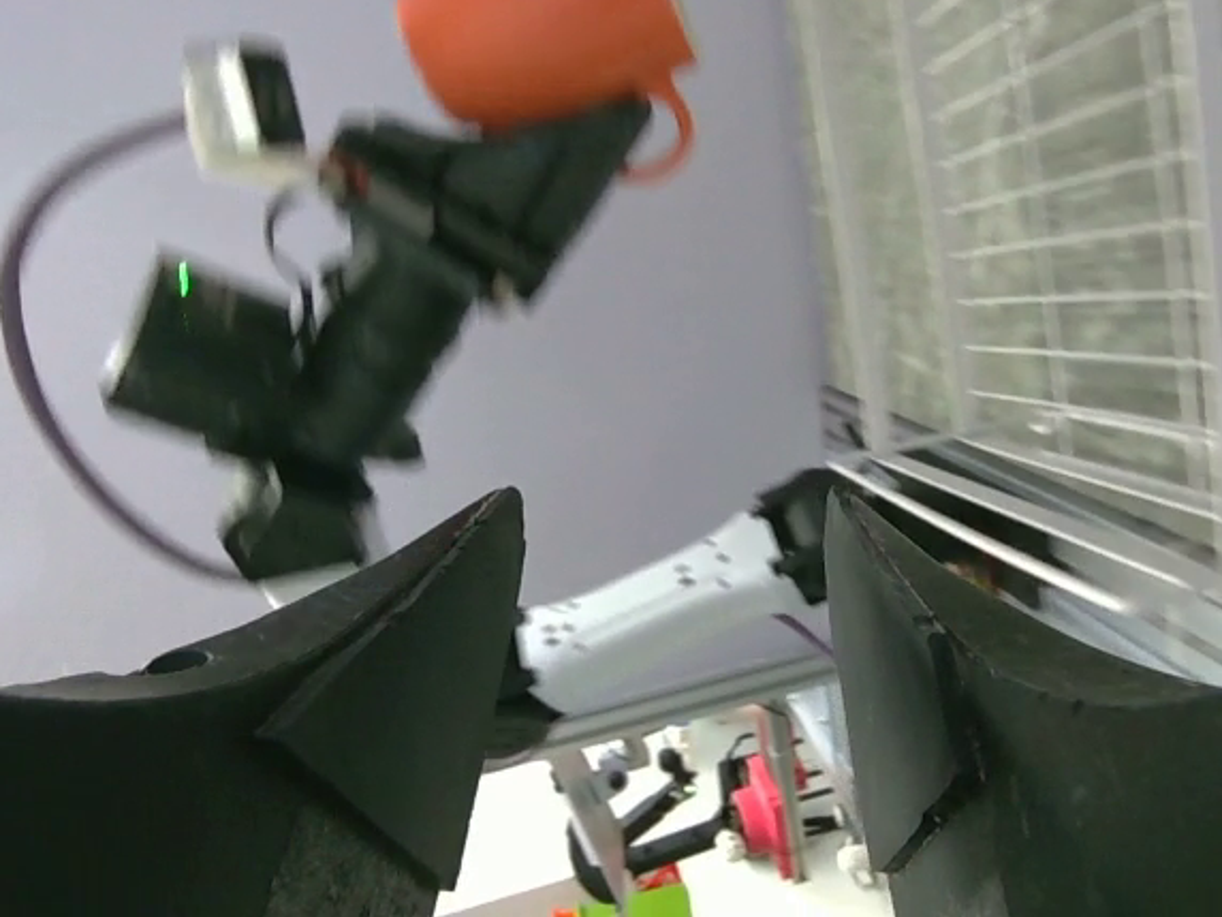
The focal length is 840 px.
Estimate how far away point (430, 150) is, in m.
0.337
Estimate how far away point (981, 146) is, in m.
0.516
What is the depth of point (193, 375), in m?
0.333
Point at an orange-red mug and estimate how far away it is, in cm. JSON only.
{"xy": [543, 18], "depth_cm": 31.6}
